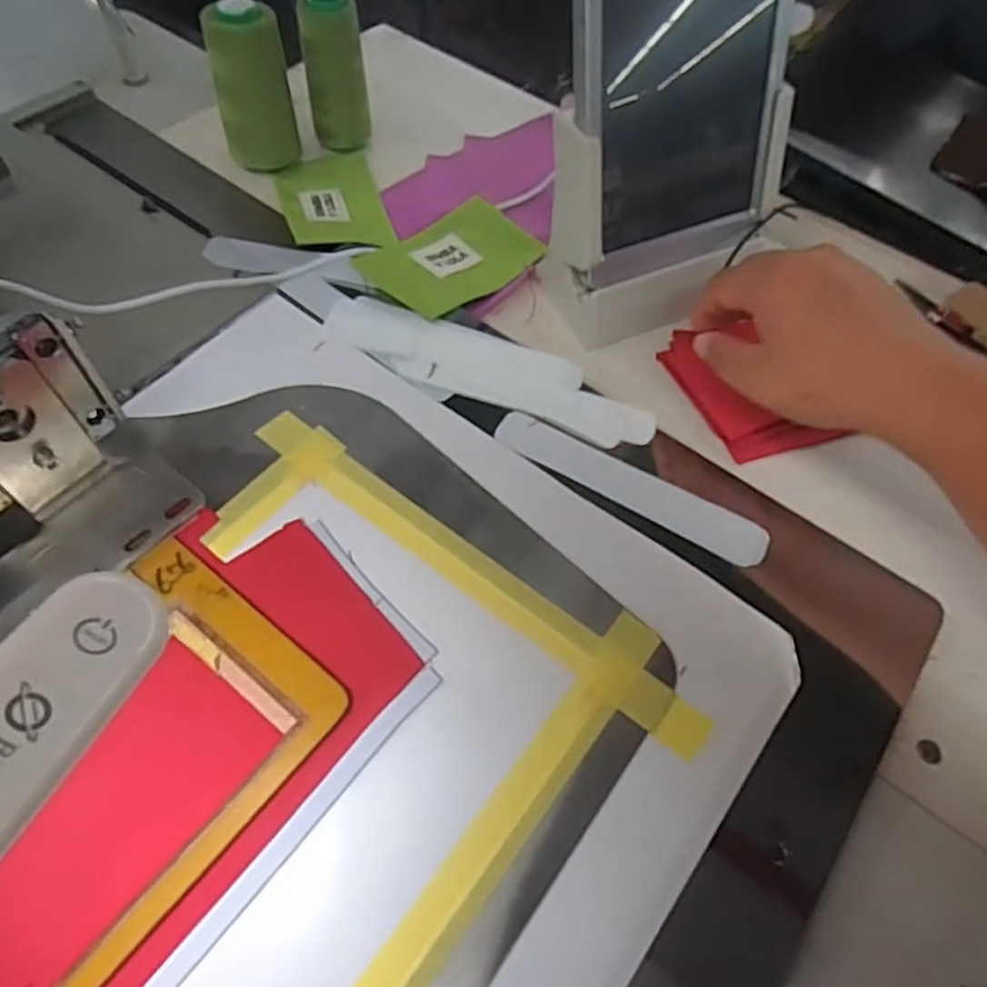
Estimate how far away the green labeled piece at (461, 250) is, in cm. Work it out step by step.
Opposite edges: (354, 264), (544, 245)
Physical size ≈ 14.2 cm
Size in pixels = √((544 - 354)² + (264 - 245)²) = 191 px
Focal length ≈ 680 px
Depth = focal length · physical size / size in pixels = 680 · 14.2 / 191 = 50.6 cm
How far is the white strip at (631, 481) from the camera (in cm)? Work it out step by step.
Opposite edges: (501, 422), (765, 554)
Physical size ≈ 17.6 cm
Size in pixels = √((765 - 501)² + (554 - 422)²) = 295 px
Depth = focal length · physical size / size in pixels = 680 · 17.6 / 295 = 40.6 cm
